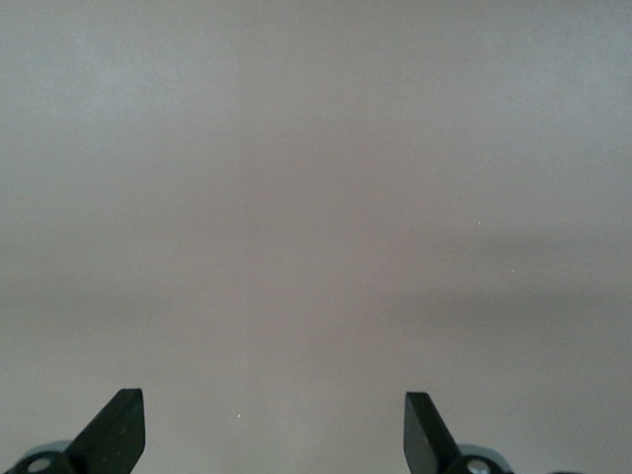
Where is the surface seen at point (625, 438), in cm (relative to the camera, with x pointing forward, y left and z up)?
(63.0, -43.3, -28.3)

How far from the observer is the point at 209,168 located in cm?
56.1

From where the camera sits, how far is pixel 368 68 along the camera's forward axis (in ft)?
1.746

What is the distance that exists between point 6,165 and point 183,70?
26.4 centimetres

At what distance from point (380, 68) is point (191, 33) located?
228mm

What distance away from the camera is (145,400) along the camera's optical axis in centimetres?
63.4

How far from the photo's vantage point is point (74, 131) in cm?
55.4

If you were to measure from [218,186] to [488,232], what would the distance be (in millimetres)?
347

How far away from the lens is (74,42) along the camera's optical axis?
20.90 inches

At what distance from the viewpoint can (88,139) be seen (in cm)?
55.6

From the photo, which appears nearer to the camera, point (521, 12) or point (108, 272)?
point (521, 12)

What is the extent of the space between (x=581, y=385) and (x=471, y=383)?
0.491ft

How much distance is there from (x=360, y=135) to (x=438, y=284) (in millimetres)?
218

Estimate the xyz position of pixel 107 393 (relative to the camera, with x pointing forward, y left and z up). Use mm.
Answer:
(633, 299, -225)

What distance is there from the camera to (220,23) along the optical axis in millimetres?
524

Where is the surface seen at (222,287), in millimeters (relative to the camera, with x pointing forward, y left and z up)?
(595, 125, -68)

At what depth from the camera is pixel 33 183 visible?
1.867ft

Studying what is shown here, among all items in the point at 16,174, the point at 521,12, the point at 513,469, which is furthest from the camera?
the point at 513,469

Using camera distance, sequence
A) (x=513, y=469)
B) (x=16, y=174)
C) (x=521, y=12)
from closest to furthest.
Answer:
(x=521, y=12)
(x=16, y=174)
(x=513, y=469)

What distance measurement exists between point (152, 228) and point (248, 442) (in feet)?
1.102

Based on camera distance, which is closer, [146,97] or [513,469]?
[146,97]

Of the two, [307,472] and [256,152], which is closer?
[256,152]

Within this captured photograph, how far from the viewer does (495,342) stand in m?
0.603
